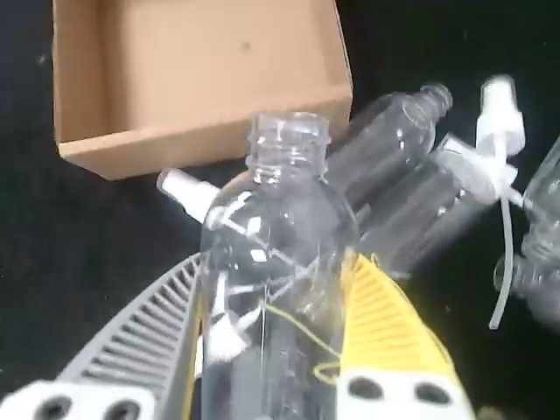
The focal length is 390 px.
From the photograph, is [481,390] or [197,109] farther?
[197,109]

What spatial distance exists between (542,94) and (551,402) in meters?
0.200

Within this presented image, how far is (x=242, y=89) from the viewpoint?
0.328 metres

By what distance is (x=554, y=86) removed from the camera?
0.913 ft

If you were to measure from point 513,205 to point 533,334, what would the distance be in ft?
0.260

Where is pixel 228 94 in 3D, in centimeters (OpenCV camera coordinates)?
(-4.3, -9.6, 33.0)

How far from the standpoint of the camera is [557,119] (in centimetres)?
26.9

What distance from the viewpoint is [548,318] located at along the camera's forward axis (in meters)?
0.225

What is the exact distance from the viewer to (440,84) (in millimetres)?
299

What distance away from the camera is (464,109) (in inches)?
11.43

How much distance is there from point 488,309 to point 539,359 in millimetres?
36

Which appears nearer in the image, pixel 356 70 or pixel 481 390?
pixel 481 390

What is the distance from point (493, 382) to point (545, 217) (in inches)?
4.03

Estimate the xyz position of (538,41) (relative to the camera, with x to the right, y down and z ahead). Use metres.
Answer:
(0.191, -0.124, 0.291)

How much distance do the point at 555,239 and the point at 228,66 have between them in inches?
10.65

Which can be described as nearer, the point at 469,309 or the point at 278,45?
the point at 469,309

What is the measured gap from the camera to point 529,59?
29.0cm

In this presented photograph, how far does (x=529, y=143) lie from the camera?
10.52 inches

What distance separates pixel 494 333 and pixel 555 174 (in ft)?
0.350

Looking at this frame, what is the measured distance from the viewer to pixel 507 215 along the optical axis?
0.250 meters

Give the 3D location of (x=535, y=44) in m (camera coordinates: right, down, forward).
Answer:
(0.189, -0.122, 0.291)
